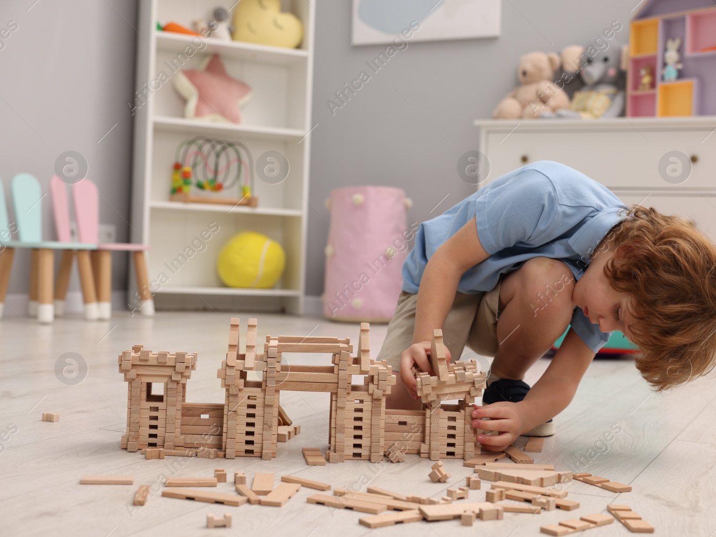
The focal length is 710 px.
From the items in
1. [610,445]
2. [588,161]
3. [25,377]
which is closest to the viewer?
[610,445]

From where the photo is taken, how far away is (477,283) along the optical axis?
102 cm

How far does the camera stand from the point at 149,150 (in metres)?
2.55

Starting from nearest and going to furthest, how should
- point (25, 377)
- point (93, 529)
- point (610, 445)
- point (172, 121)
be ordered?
point (93, 529), point (610, 445), point (25, 377), point (172, 121)

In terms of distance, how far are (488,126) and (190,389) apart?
1.46 meters

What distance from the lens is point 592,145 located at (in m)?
2.18

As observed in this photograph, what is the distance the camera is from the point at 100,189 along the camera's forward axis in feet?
8.76

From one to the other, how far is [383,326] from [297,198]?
27.4 inches

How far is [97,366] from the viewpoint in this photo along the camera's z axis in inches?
54.6

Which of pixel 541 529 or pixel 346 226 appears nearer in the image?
pixel 541 529

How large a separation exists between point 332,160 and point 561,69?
0.98 metres

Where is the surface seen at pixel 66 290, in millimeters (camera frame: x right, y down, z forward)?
(-955, 71, 2345)

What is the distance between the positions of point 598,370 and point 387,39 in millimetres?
1740

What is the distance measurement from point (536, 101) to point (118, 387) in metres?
1.86

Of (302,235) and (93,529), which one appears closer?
(93,529)

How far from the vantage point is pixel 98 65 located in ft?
8.57

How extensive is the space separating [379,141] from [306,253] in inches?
22.0

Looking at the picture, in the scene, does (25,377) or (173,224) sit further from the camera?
(173,224)

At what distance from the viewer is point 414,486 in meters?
0.73

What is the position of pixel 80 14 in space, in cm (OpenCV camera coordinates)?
(-98, -89, 253)

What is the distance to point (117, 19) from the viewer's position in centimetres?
270

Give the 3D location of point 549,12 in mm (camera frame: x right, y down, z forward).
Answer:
(708, -948, 2614)

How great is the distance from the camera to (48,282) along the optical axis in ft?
6.92
